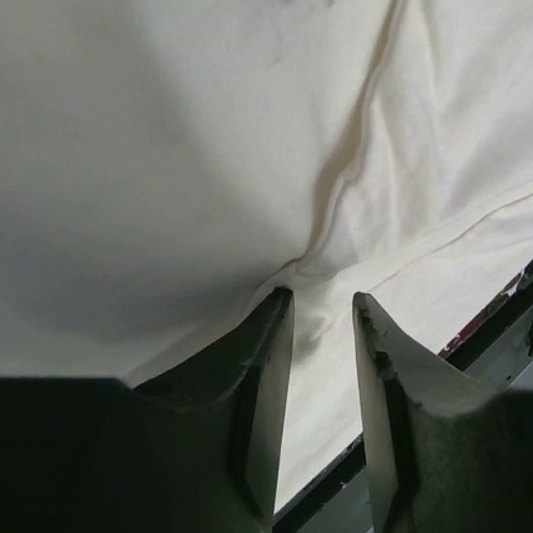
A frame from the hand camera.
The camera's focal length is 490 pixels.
How far are the gripper fingertips from the cloth seen at [180, 124], in m?
Answer: ~0.073 m
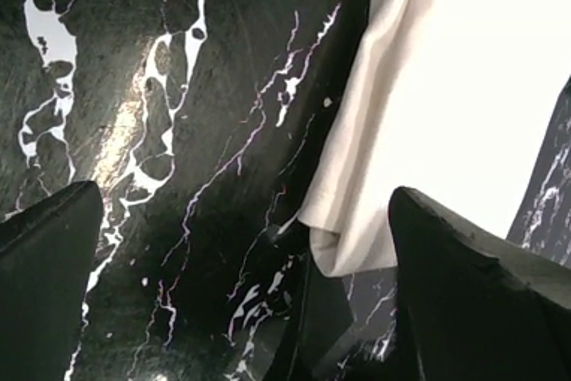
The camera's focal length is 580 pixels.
How far are the gripper fingertips from the cloth seen at [483, 17], in m?
Answer: ~0.244 m
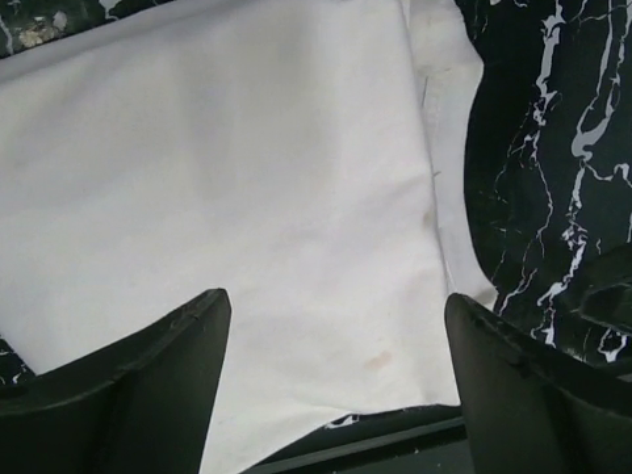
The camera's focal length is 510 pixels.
How far are the gripper fingertips from the cloth seen at [234, 137], in m?
Answer: ~0.096 m
